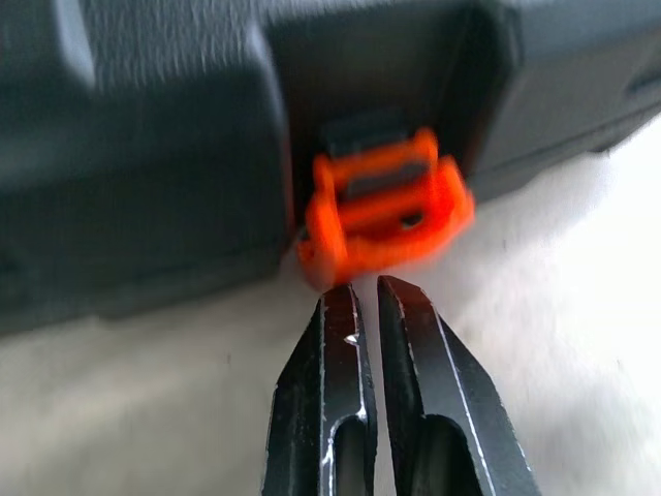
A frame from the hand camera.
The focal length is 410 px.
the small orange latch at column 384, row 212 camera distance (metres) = 0.080
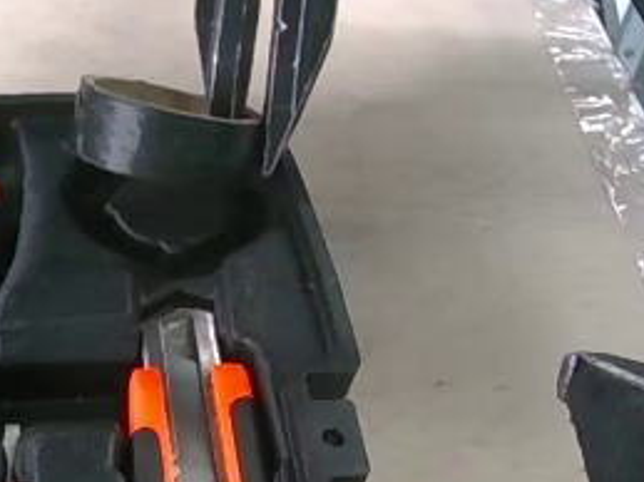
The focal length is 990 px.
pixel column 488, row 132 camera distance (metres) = 0.319
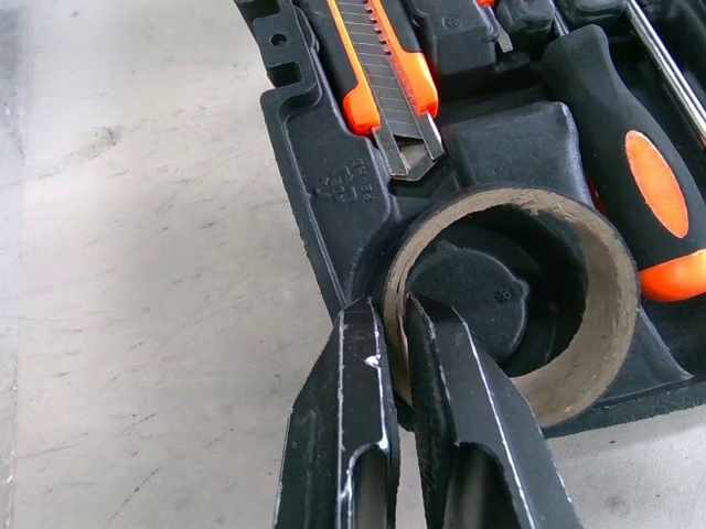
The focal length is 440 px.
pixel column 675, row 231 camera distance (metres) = 0.111
